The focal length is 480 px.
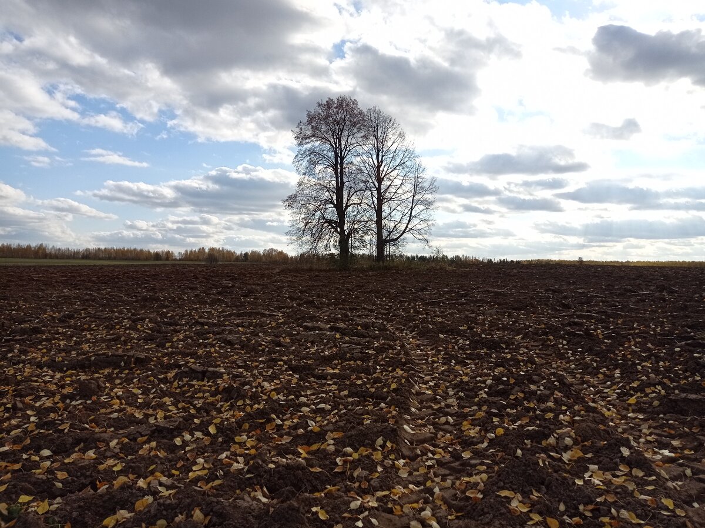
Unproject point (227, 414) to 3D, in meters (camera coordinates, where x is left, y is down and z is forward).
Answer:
(1.73, 2.08, 6.68)

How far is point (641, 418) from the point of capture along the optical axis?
264 inches

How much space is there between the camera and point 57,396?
283 inches

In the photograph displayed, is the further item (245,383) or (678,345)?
(678,345)

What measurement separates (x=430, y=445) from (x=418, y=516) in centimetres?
161

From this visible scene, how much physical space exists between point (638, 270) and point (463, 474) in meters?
24.6

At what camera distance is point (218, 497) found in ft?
14.8

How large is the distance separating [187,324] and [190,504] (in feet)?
25.9

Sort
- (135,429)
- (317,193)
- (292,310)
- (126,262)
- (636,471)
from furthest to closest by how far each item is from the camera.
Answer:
(126,262) → (317,193) → (292,310) → (135,429) → (636,471)

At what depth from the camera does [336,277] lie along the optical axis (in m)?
22.4

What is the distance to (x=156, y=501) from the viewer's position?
4363 mm

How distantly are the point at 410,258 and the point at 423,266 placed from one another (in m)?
2.12

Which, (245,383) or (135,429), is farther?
(245,383)

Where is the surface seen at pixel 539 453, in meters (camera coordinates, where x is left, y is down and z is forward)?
(-2.09, 2.11, 5.38)

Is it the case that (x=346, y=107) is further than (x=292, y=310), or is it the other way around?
(x=346, y=107)

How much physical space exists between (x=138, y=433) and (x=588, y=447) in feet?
17.8

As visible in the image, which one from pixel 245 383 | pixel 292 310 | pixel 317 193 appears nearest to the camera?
pixel 245 383

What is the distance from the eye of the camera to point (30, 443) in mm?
5645

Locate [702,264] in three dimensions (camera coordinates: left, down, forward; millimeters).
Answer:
(-23578, 20, 32375)

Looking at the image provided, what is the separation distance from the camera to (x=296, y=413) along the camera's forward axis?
677cm

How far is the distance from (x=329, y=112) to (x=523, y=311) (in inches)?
785

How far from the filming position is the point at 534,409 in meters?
6.69

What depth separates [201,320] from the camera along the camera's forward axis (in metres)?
12.0
